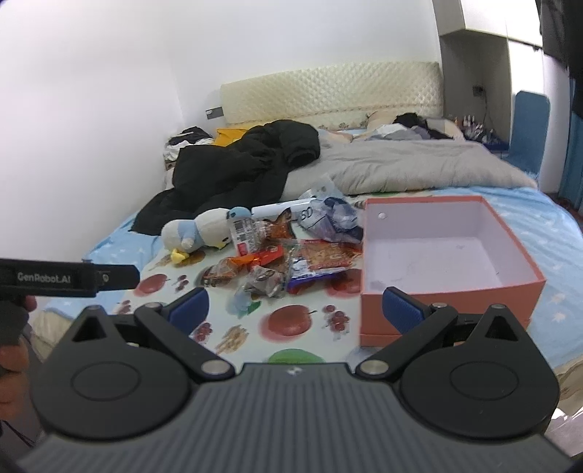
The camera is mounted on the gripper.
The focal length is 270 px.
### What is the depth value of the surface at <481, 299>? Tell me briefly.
The depth is 0.30 m.

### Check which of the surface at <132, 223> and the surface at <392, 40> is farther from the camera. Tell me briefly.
Farther: the surface at <392, 40>

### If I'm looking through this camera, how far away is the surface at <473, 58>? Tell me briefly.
Roughly 1.49 m from the viewpoint.

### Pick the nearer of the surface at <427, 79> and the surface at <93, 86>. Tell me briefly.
The closer one is the surface at <93, 86>.

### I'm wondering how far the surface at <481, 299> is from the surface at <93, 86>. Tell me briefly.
Looks like 1.93 m.

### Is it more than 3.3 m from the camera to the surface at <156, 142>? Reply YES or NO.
NO

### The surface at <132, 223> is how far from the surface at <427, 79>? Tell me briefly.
Somewhere around 2.16 m.

